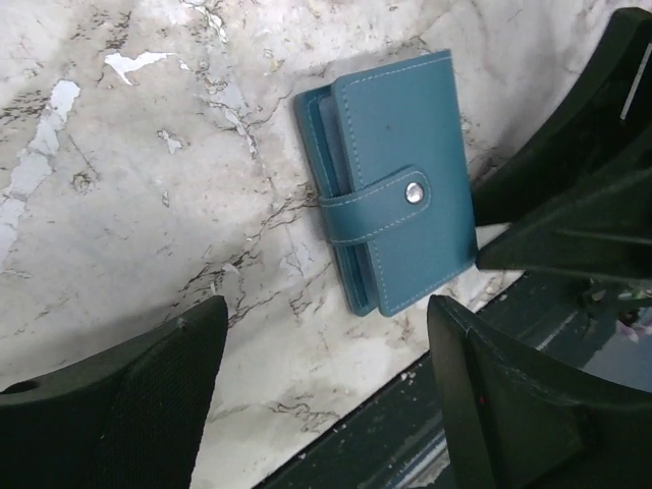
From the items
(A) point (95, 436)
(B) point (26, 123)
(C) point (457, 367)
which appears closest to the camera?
(A) point (95, 436)

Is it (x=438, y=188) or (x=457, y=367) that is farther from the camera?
(x=438, y=188)

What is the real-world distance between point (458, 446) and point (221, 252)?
0.349ft

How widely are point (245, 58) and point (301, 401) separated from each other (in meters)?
0.147

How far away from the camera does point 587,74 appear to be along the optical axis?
20.5cm

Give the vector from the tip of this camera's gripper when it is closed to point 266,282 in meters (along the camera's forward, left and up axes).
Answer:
(0.033, 0.025, 0.005)

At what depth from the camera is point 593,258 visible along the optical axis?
7.92 inches

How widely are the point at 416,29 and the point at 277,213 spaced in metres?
0.108

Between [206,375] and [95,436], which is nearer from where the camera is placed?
[95,436]

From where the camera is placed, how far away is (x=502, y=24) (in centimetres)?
23.5

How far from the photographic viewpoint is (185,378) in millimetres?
108

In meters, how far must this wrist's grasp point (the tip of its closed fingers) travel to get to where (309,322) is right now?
0.051

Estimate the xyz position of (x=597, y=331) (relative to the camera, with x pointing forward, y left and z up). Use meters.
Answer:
(0.369, -0.236, -0.076)

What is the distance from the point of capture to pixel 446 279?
0.213 metres

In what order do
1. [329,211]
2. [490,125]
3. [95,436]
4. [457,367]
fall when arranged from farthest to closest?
[490,125]
[329,211]
[457,367]
[95,436]

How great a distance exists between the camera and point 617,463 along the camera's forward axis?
5.0cm

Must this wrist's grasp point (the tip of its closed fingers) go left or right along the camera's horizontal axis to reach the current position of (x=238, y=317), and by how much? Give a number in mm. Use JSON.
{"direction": "left", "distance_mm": 35}

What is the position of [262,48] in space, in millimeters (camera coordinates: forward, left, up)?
(163, 23, 72)

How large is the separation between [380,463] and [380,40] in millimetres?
218

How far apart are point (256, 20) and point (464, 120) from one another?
12.2cm

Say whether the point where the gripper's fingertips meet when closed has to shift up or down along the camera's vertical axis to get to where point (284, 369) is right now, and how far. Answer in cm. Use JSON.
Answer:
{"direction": "down", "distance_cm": 3.5}

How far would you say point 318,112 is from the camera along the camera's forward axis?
6.77 inches

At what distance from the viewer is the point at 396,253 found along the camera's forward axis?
19.1 cm

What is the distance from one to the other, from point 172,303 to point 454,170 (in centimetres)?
13.3

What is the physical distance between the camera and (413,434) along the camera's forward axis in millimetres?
255

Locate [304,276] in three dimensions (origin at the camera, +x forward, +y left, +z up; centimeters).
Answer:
(19.2, 0.9, -1.4)

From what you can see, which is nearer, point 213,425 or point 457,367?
point 457,367
